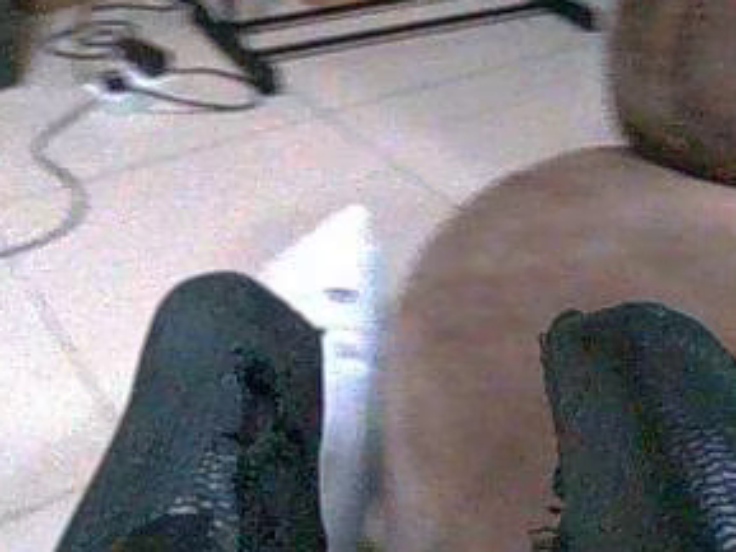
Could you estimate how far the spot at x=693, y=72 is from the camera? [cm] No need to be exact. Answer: The z-distance from the camera to the spot at x=693, y=72 is 70 cm.
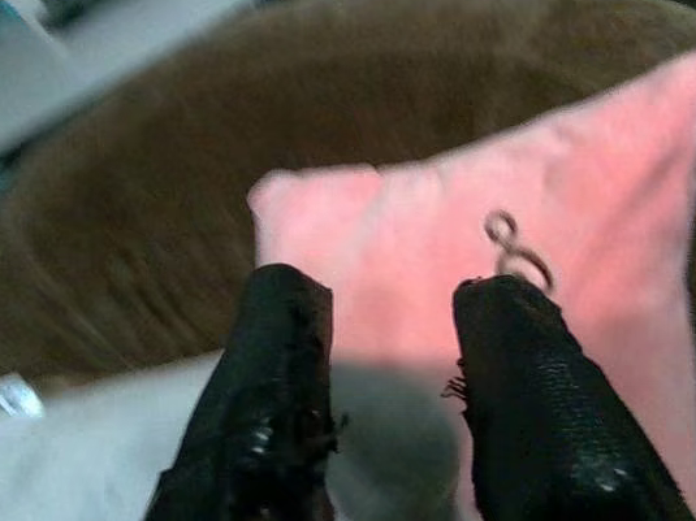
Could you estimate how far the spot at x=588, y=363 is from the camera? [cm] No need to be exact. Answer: The z-distance from the camera to the spot at x=588, y=363 is 7 cm.
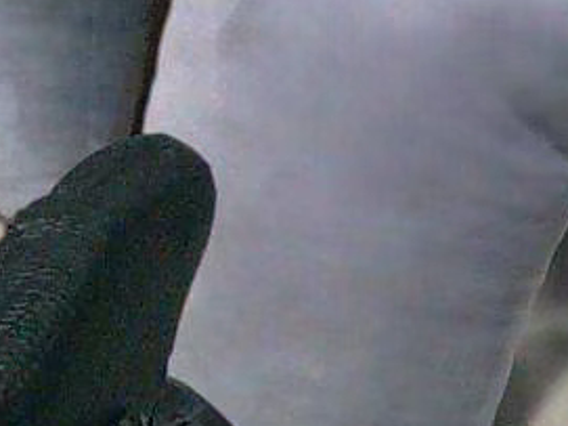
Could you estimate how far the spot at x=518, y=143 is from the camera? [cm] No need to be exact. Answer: The z-distance from the camera to the spot at x=518, y=143 is 37 cm.
